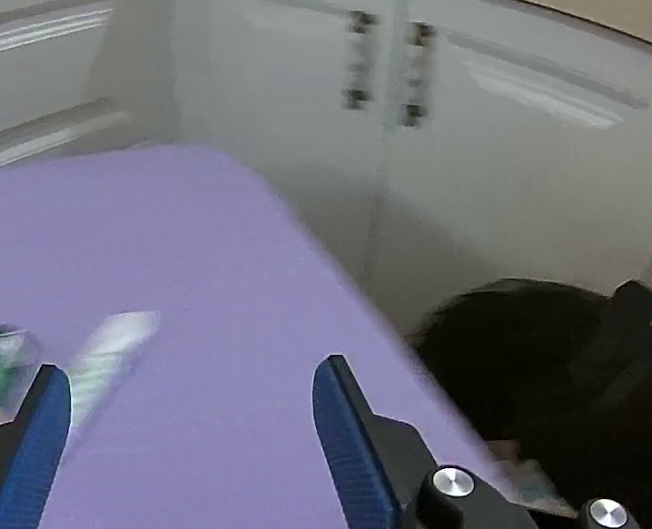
Operator: Is the point at (525, 523) located more distant from the camera compared to the point at (610, 83)? Format: JSON
Robot: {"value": false}
Operator: distance camera the point at (54, 207)
(in centimeters) Format: JSON
Robot: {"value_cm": 31.1}
Operator: Calculate the distance from the point at (610, 83) to the point at (86, 434). (in centimeters) Format: JSON
Robot: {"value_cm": 50.3}
Operator: Tell me which of the point at (224, 240) and the point at (8, 140) is more distant from the lens. Format: JSON
Robot: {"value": "point at (8, 140)"}
